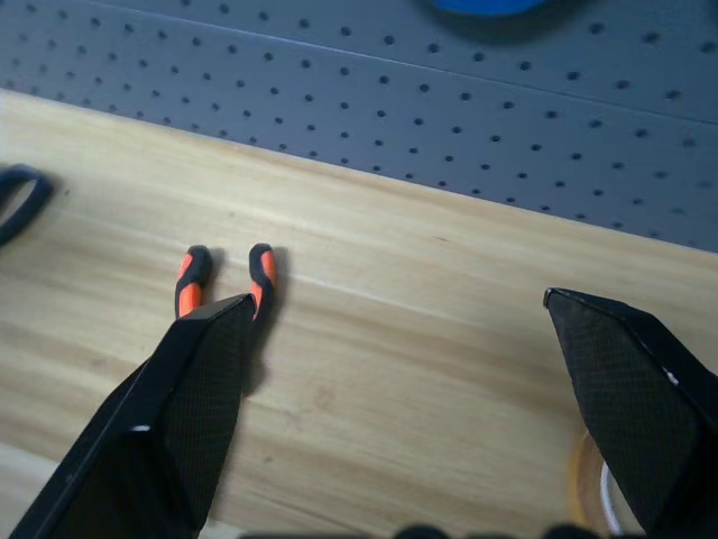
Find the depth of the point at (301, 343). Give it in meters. about 0.248 m
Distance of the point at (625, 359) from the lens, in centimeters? about 7.5 cm
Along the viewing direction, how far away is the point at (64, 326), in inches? about 10.0 in
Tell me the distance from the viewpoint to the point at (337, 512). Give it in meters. about 0.202 m
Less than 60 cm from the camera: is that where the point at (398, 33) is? yes
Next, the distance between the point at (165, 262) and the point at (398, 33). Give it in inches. about 7.7 in
